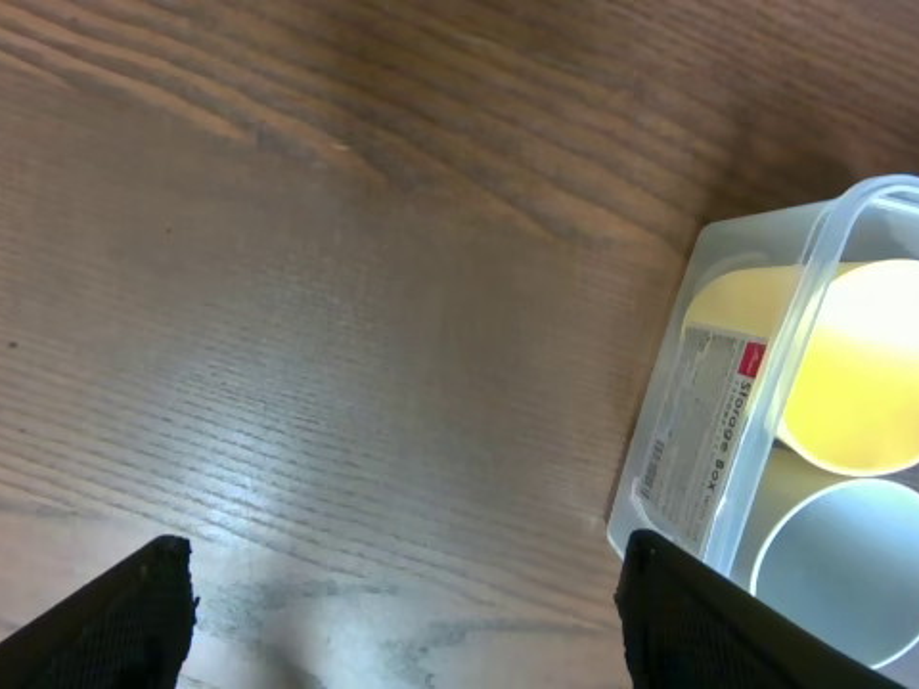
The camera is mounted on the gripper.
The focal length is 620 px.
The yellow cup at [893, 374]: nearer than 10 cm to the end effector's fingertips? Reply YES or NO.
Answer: NO.
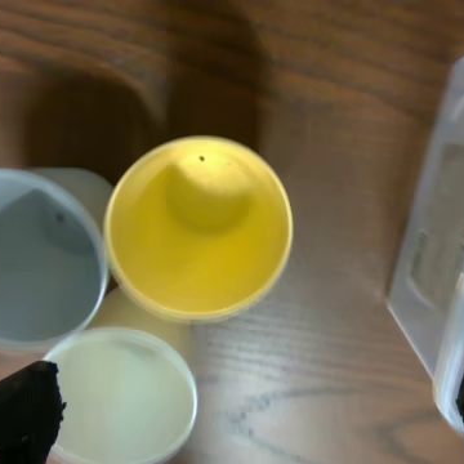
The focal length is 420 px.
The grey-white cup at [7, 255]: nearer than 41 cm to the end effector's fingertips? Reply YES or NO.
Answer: YES.
